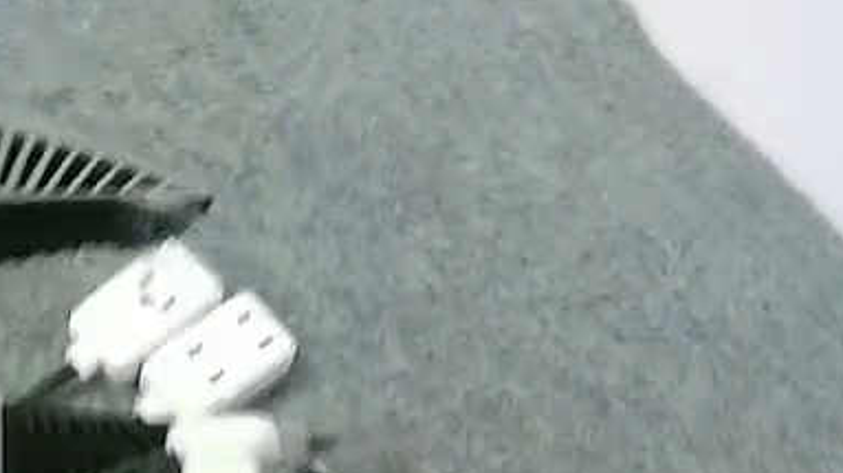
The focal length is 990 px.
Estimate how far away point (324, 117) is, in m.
0.419
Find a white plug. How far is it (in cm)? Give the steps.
Location: (163, 291)
Edges: (74, 369), (198, 260)
Apparent size = √((198 - 74)² + (369 - 260)²) = 165 px
True size ≈ 5.6 cm
Depth = focal length × true size / apparent size = 990 × 5.6 / 165 = 33.6 cm
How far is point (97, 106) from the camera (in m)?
0.396
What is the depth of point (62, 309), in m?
0.347
